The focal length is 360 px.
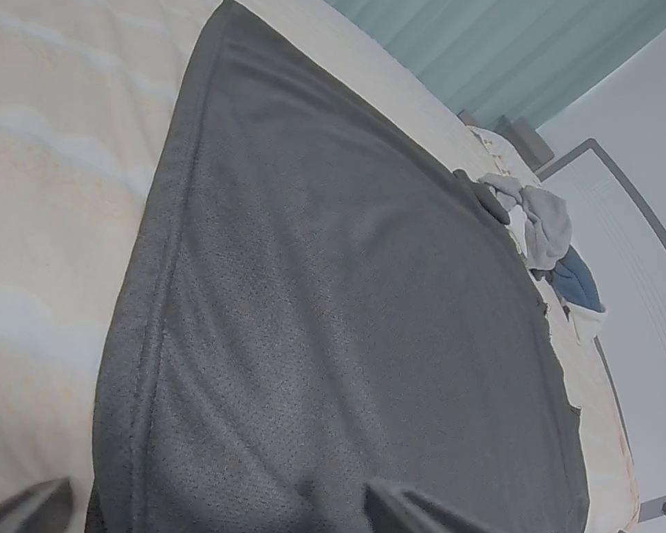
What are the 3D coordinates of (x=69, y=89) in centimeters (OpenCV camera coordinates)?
(-11.3, -8.7, 12.6)

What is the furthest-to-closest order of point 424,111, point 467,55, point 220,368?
1. point 467,55
2. point 424,111
3. point 220,368

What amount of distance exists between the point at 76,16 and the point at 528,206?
798 mm

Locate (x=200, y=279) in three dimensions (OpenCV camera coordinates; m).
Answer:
(-0.048, 0.004, 0.125)

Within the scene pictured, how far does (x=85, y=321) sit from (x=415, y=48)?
5.978 feet

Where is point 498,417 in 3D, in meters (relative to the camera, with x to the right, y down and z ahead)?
(0.133, 0.109, 0.262)

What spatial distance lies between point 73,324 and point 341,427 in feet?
0.362

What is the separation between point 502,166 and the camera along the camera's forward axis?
4.610 ft

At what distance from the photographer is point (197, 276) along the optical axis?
0.409ft

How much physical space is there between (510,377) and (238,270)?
11.22 inches

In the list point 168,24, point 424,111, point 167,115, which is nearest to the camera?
point 167,115

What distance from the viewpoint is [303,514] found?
10.6 cm

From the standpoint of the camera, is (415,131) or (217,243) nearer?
(217,243)

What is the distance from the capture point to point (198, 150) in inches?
6.29

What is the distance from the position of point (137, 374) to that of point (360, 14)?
169.8 cm

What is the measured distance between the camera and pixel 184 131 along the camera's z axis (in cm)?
16.0

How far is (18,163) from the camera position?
91 millimetres

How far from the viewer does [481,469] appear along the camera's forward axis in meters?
0.218

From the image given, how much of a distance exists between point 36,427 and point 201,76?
213 millimetres

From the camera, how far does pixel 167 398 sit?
0.301 feet

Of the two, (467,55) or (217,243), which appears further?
(467,55)

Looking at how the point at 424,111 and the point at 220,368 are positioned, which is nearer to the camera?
the point at 220,368

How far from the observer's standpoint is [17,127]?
0.320 ft
